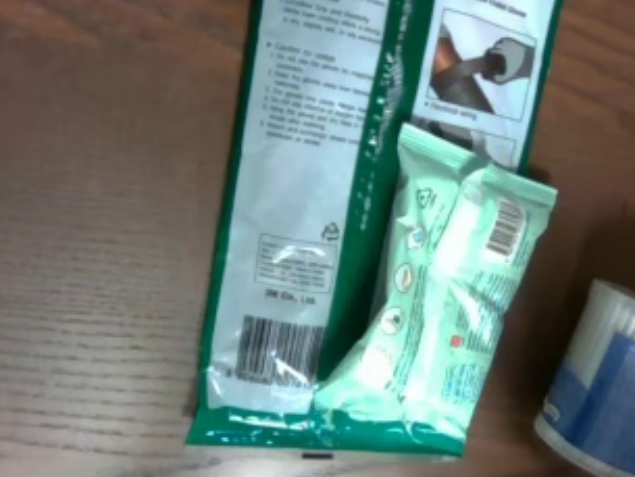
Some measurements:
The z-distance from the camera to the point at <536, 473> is 36 cm.
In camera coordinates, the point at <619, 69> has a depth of 33 cm.
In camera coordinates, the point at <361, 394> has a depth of 30 cm.
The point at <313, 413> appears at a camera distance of 32 cm.
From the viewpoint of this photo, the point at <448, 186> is 29 cm away.
